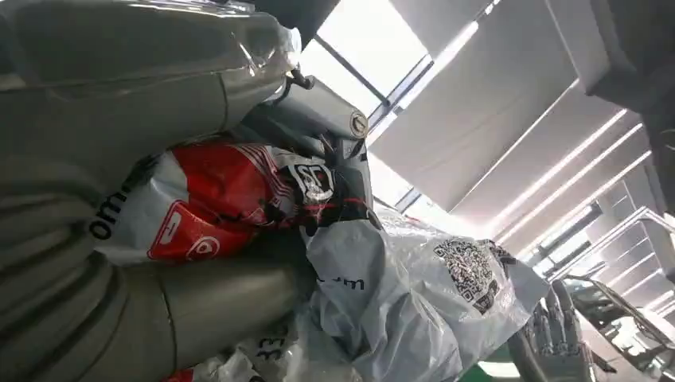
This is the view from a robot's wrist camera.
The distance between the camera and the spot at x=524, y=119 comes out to 11.1 ft.
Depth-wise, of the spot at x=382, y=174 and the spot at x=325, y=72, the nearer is the spot at x=325, y=72.
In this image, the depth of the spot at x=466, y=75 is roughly 9.6 ft.
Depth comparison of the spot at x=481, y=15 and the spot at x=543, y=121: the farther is the spot at x=543, y=121.
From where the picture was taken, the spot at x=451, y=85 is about 9.7 ft away.
